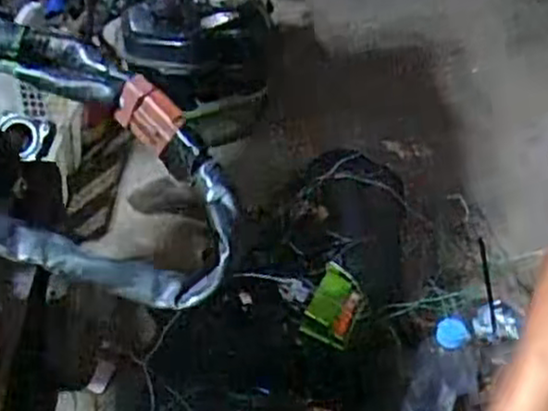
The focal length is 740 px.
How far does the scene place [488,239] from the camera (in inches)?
53.11

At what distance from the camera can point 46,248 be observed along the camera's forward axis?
0.370m

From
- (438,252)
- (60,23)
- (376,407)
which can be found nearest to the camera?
(376,407)

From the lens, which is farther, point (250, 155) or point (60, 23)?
point (60, 23)

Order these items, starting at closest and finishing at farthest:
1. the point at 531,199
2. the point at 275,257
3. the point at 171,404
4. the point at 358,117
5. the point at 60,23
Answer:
the point at 171,404 → the point at 275,257 → the point at 531,199 → the point at 358,117 → the point at 60,23

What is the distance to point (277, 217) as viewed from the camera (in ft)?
3.752

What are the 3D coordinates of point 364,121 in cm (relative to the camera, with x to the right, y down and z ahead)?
(19.8, -18.4, 161.8)

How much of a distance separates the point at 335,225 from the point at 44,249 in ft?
2.779

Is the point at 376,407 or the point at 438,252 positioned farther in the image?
the point at 438,252

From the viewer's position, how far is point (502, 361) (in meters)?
0.961

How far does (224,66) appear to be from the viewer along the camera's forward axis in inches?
56.13

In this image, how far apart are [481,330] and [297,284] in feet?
0.832

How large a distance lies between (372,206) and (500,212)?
276mm

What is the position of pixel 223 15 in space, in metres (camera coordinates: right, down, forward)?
(-0.093, -0.351, 1.357)

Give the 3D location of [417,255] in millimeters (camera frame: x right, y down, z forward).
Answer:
(240, 84, 1229)

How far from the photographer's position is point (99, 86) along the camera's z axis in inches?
15.42

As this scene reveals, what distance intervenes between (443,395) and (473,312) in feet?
0.385

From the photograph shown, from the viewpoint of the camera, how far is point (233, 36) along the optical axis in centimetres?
138.6

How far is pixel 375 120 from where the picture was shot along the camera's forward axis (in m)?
1.626

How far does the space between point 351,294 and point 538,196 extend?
0.535m

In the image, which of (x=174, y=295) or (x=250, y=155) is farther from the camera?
(x=250, y=155)

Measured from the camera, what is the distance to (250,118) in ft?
4.858

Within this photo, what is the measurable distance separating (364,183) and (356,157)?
0.180 feet
